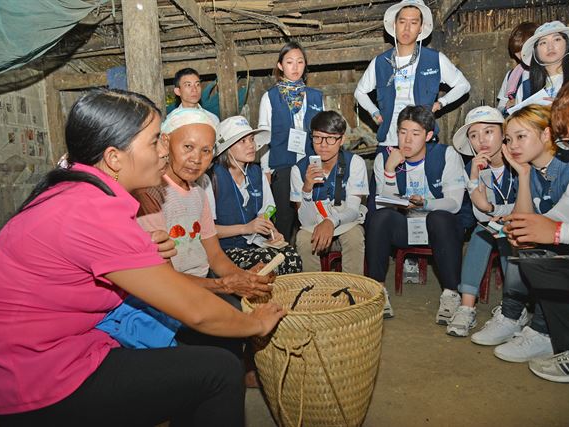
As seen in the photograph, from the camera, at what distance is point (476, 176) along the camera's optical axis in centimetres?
357

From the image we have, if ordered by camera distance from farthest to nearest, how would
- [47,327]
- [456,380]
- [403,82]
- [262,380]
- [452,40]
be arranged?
[452,40]
[403,82]
[456,380]
[262,380]
[47,327]

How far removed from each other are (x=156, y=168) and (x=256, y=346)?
2.94ft

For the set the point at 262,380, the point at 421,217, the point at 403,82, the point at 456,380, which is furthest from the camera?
the point at 403,82

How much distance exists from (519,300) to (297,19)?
4.12m

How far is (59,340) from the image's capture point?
53.8 inches

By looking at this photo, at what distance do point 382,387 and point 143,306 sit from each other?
60.1 inches

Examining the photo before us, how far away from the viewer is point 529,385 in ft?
8.37

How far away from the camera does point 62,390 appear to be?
1.34 metres

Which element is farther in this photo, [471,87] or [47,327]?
[471,87]

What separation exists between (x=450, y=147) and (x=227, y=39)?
12.0 feet

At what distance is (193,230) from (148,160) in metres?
0.97

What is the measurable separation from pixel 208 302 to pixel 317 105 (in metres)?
3.59

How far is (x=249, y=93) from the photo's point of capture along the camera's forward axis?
737cm

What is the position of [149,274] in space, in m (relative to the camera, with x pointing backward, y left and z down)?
(-1.32, 0.39, 0.18)

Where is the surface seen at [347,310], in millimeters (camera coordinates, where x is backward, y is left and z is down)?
(-1796, -248, 382)

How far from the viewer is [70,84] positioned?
697 cm

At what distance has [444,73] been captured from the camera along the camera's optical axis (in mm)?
4535

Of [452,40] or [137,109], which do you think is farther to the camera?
[452,40]

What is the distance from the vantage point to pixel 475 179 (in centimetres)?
359

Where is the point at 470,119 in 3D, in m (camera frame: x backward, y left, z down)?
(-3.68, -1.50, -0.76)

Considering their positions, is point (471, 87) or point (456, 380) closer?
point (456, 380)

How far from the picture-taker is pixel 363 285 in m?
2.29
